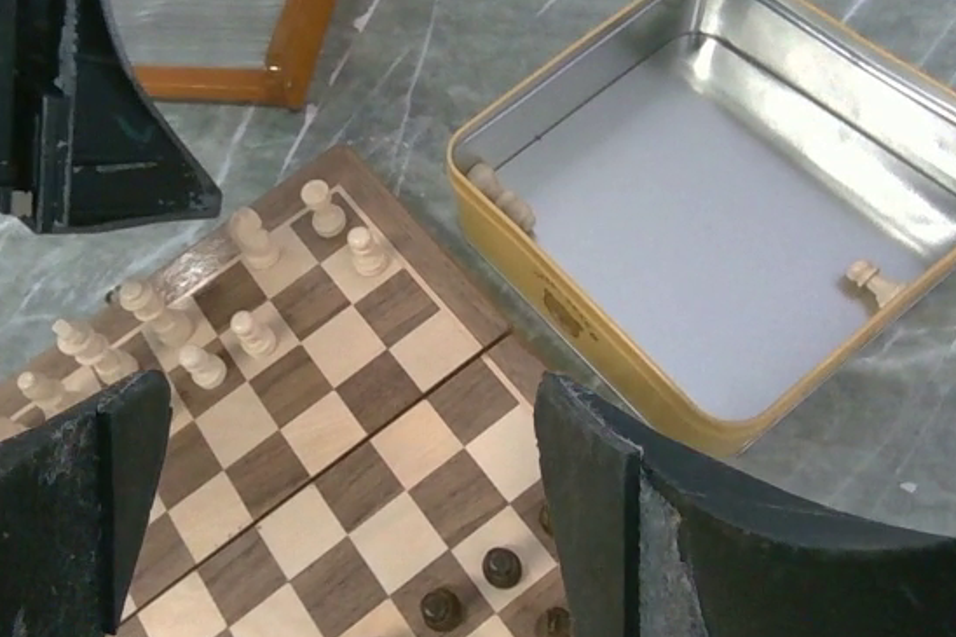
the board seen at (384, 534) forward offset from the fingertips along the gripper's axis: 0.045 metres
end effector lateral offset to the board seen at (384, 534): 0.007 metres to the right
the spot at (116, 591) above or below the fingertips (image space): below
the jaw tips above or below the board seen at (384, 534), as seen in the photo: above
